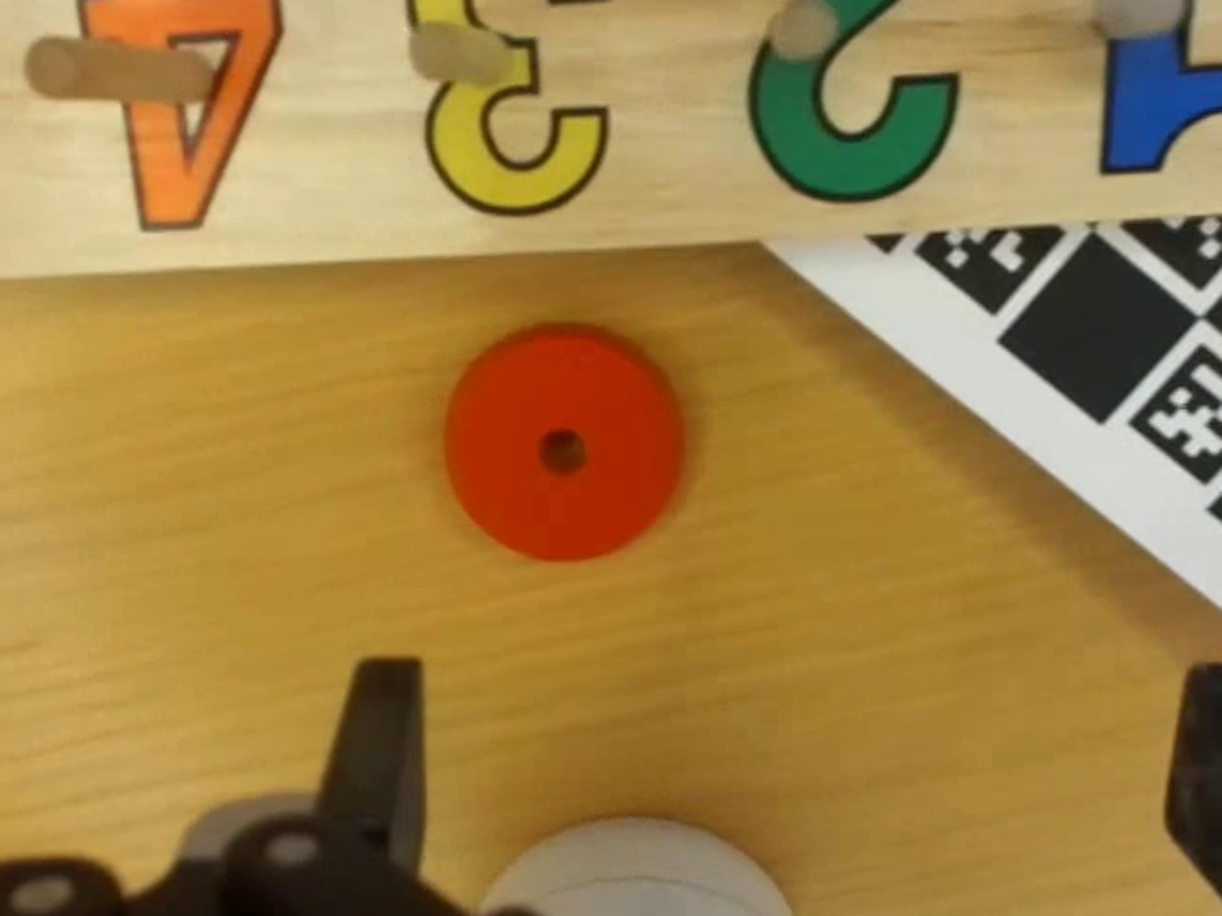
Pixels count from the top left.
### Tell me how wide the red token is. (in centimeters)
3.7

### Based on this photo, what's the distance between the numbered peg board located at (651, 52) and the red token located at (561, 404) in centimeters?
5.3

